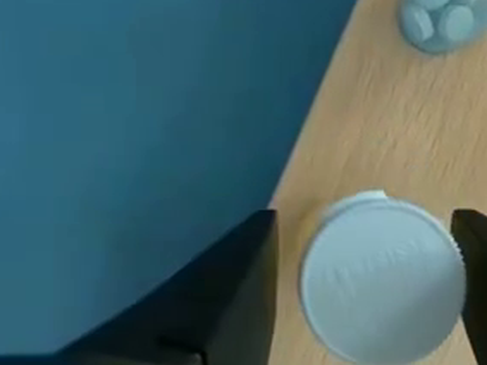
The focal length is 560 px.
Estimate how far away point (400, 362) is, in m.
0.086
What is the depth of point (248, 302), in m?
0.076
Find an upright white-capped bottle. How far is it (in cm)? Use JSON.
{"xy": [381, 281], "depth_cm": 8.6}
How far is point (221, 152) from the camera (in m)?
0.186
